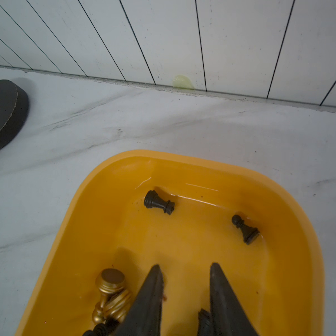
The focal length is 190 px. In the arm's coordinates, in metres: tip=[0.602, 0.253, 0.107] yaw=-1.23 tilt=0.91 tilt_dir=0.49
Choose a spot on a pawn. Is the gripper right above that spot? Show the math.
Pawn: pixel (245, 229)
Where the gripper would land: (201, 269)
Error right in the picture ≈ 0.040 m
Error up in the picture ≈ 0.030 m
Picture right, in the arm's axes = (cos(yaw), sin(yaw)) = (cos(-1.23), sin(-1.23)) = (0.334, -0.942)
Picture up, in the arm's axes = (-sin(yaw), cos(yaw)) = (0.942, 0.334)
Move = error right * picture right + error up * picture up = 0.040 * (0.334, -0.942) + 0.030 * (0.942, 0.334) = (0.042, -0.028) m
Goal = tip + move = (0.602, 0.253) + (0.042, -0.028) = (0.644, 0.225) m
Length of the move = sqrt(0.042^2 + (-0.028)^2) = 0.050 m
Lined up (within 0.02 m)? 0.050 >= 0.02, so no
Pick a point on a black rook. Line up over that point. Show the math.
Black rook: pixel (158, 202)
Where the gripper would land: (201, 269)
Error right in the picture ≈ -0.038 m
Error up in the picture ≈ 0.054 m
Picture right, in the arm's axes = (cos(yaw), sin(yaw)) = (cos(-1.23), sin(-1.23)) = (0.334, -0.942)
Picture up, in the arm's axes = (-sin(yaw), cos(yaw)) = (0.942, 0.334)
Move = error right * picture right + error up * picture up = -0.038 * (0.334, -0.942) + 0.054 * (0.942, 0.334) = (0.038, 0.054) m
Goal = tip + move = (0.602, 0.253) + (0.038, 0.054) = (0.640, 0.307) m
Length of the move = sqrt(0.038^2 + 0.054^2) = 0.066 m
Lined up before moving (within 0.02 m)? 0.066 >= 0.02, so no
